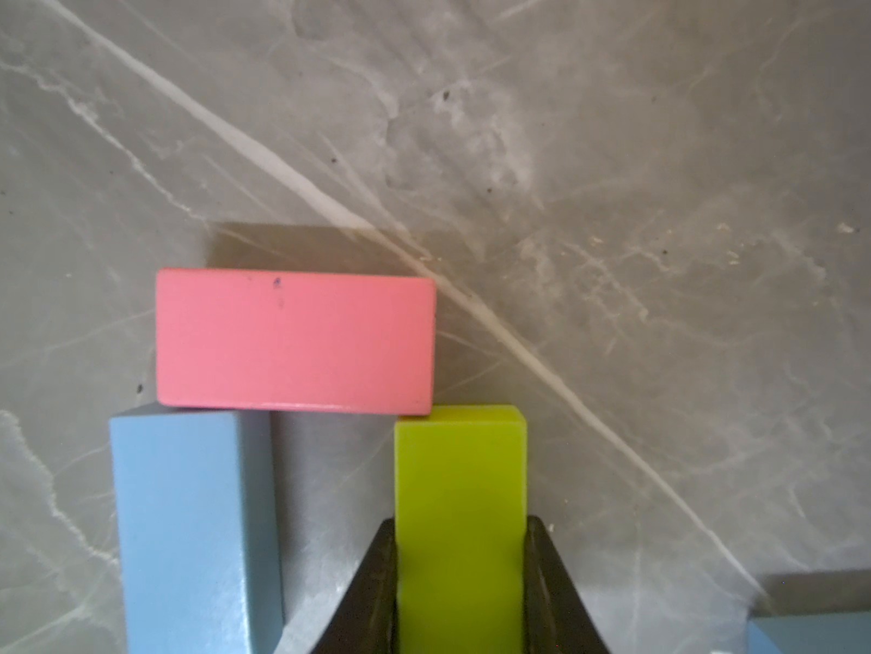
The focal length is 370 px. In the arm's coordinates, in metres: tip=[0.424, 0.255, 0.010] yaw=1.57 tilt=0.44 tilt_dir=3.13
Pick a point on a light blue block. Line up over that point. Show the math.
Light blue block: at (190, 527)
Going straight down, the gripper lands at: (455, 539)
Offset right in the image: about -0.059 m
Offset up in the image: about 0.009 m
Image right, in the arm's axes = (cos(yaw), sin(yaw)) = (cos(1.57), sin(1.57)) = (0.001, 1.000)
Image up, in the arm's axes = (-sin(yaw), cos(yaw)) = (-1.000, 0.001)
Move = offset right * image right + offset up * image up = -0.059 * (0.001, 1.000) + 0.009 * (-1.000, 0.001) = (-0.009, -0.059) m
Goal = tip + move = (0.424, 0.255) + (-0.009, -0.059) = (0.415, 0.196) m
Distance to move = sqrt((-0.009)^2 + (-0.059)^2) = 0.060 m
Lined up already (within 0.02 m)? 0.060 >= 0.02, so no
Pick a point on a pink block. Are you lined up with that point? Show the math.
Pink block: at (295, 339)
Going straight down, the gripper lands at: (455, 539)
Offset right in the image: about -0.035 m
Offset up in the image: about 0.048 m
Image right, in the arm's axes = (cos(yaw), sin(yaw)) = (cos(1.57), sin(1.57)) = (0.001, 1.000)
Image up, in the arm's axes = (-sin(yaw), cos(yaw)) = (-1.000, 0.001)
Move = offset right * image right + offset up * image up = -0.035 * (0.001, 1.000) + 0.048 * (-1.000, 0.001) = (-0.048, -0.035) m
Goal = tip + move = (0.424, 0.255) + (-0.048, -0.035) = (0.376, 0.220) m
Distance to move = sqrt((-0.048)^2 + (-0.035)^2) = 0.059 m
Lined up (within 0.02 m)? 0.059 >= 0.02, so no
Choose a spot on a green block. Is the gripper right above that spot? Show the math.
Green block: at (459, 469)
Going straight down, the gripper lands at: (455, 539)
Offset right in the image: about 0.001 m
Offset up in the image: about 0.023 m
Image right, in the arm's axes = (cos(yaw), sin(yaw)) = (cos(1.57), sin(1.57)) = (0.001, 1.000)
Image up, in the arm's axes = (-sin(yaw), cos(yaw)) = (-1.000, 0.001)
Move = offset right * image right + offset up * image up = 0.001 * (0.001, 1.000) + 0.023 * (-1.000, 0.001) = (-0.023, 0.001) m
Goal = tip + move = (0.424, 0.255) + (-0.023, 0.001) = (0.401, 0.256) m
Distance to move = sqrt((-0.023)^2 + 0.001^2) = 0.023 m
Lined up (within 0.02 m)? 0.023 >= 0.02, so no
